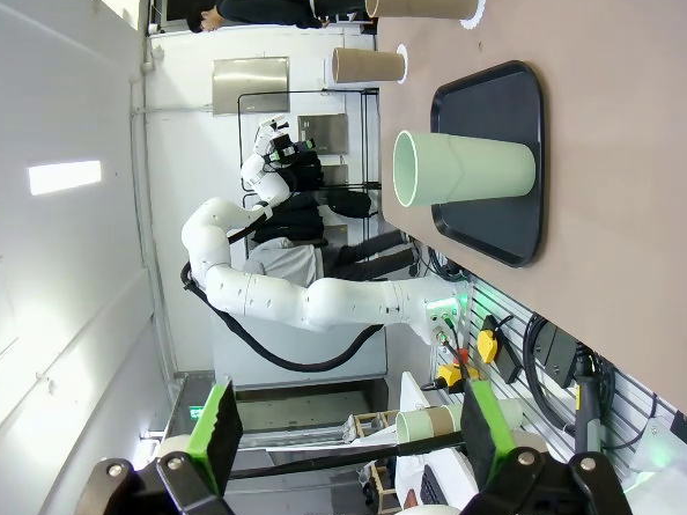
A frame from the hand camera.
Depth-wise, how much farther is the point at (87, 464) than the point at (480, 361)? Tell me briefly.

by 1.59 meters

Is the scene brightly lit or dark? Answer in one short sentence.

The scene is brightly lit.

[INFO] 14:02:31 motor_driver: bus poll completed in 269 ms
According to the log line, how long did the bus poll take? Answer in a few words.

269 ms

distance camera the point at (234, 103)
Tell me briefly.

I'd estimate 4.32 meters.

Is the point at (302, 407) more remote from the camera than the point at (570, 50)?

Yes

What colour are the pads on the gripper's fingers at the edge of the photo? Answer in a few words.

Bright green and black

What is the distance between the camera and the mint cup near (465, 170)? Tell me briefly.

0.44 meters.

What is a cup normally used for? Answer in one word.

Drinking

